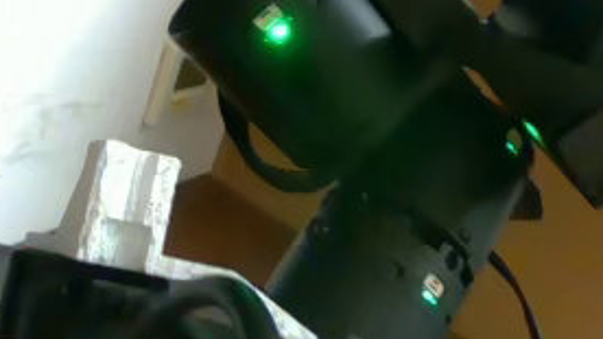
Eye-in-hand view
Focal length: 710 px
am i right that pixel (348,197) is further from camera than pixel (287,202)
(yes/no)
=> no
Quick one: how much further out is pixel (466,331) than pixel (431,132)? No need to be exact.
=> about 87 cm
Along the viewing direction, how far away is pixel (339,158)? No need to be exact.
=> about 21 cm
